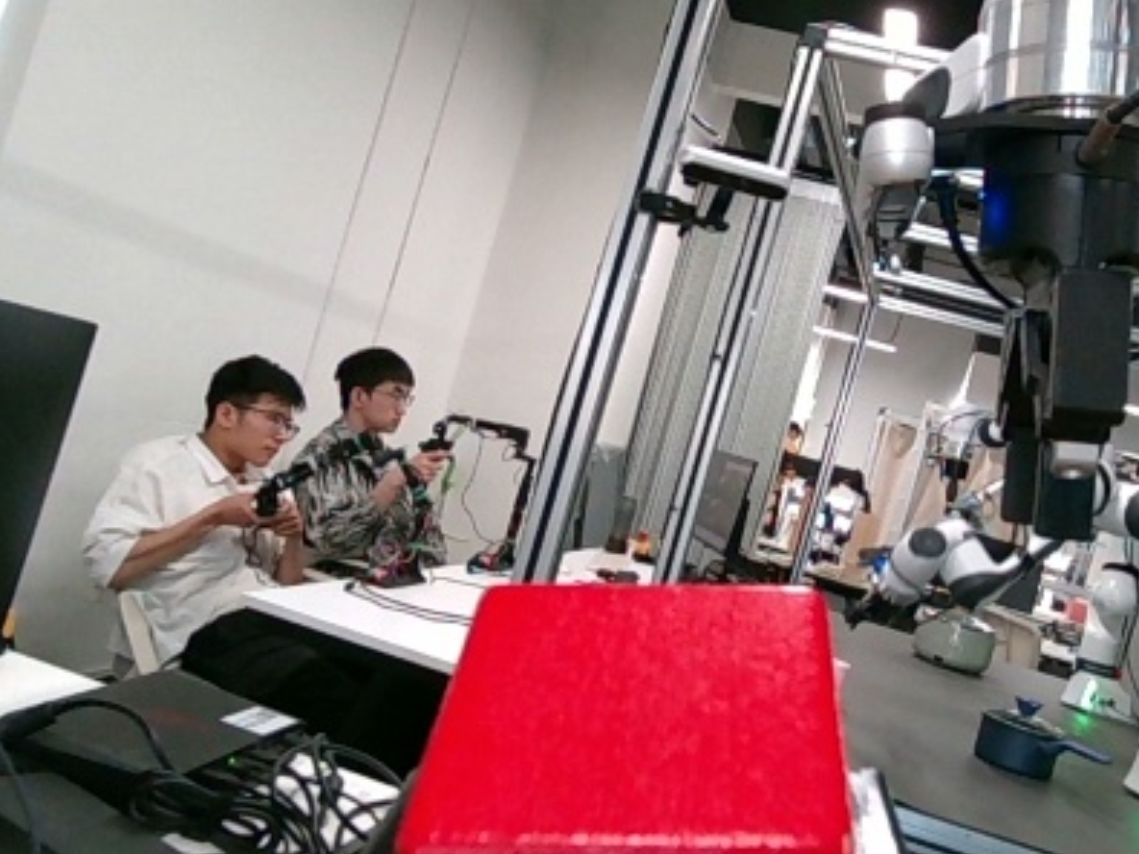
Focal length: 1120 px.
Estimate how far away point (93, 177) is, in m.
2.724
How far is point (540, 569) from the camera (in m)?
1.193
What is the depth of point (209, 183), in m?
3.126
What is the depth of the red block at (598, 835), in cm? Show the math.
Real size: about 4.5 cm
Endpoints: (402, 835), (849, 835)
Size in pixels = 849 - 402 = 447 px
Depth = focal length * real size / size in pixels = 1120 * 4.5 / 447 = 11.3 cm
